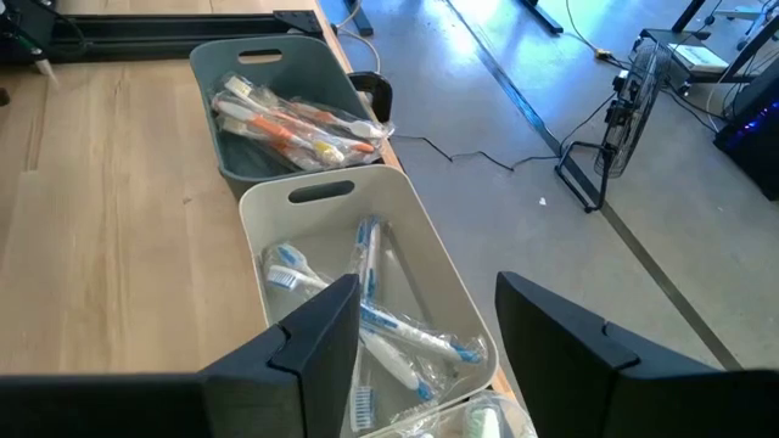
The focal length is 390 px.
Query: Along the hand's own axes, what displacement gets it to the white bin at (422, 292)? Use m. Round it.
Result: right: 0.01 meters, then down: 0.12 meters, then forward: 0.20 meters
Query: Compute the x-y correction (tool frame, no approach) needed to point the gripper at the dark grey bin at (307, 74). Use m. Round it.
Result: left: 0.11 meters, then up: 0.05 meters
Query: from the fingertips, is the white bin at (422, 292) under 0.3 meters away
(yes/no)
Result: yes
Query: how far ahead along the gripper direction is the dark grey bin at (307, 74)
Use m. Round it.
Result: approximately 0.38 meters
